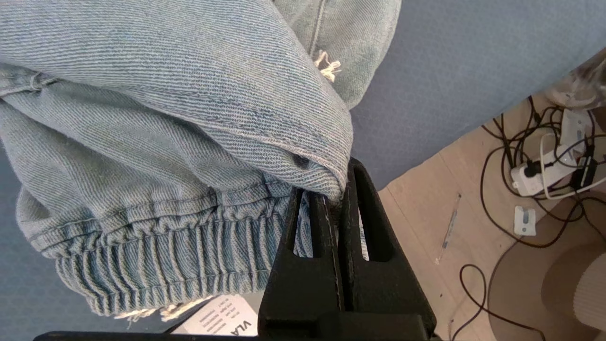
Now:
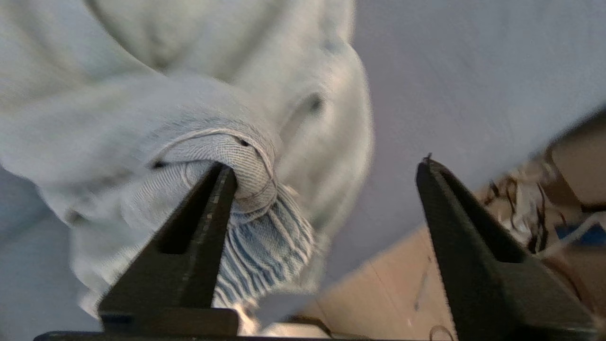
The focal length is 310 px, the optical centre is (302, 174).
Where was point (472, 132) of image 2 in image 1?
out of view
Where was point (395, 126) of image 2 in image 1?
out of view
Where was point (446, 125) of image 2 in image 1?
out of view
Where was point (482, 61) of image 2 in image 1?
out of view
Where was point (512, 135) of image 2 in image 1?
out of view
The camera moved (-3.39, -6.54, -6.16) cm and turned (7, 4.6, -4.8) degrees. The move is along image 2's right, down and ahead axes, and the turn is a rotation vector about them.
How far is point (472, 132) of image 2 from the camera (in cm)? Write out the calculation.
Same point in image 1: out of view, so can't triangulate
Depth ≈ 33.6 cm
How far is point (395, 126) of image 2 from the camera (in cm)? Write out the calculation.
Same point in image 1: out of view, so can't triangulate
Depth ≈ 31.6 cm
